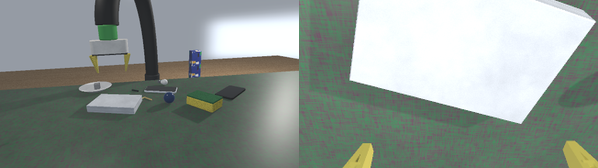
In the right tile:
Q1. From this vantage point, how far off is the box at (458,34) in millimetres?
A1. About 202 mm from the camera.

